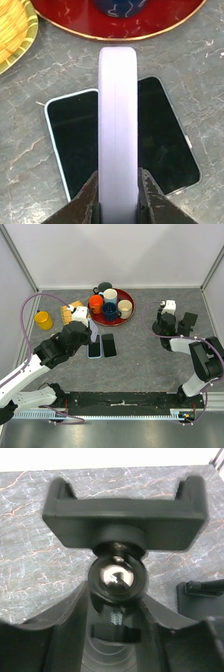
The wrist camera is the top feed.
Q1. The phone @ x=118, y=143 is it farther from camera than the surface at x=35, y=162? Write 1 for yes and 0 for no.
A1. 0

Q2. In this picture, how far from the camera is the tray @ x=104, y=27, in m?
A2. That's 0.446 m.

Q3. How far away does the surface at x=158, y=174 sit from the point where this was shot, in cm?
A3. The camera is 39.1 cm from the surface at x=158, y=174.

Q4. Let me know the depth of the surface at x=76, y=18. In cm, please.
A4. I'd estimate 44.8 cm.

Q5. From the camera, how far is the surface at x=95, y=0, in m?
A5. Depth: 0.435 m.

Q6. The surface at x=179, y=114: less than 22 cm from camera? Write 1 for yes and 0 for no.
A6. 0

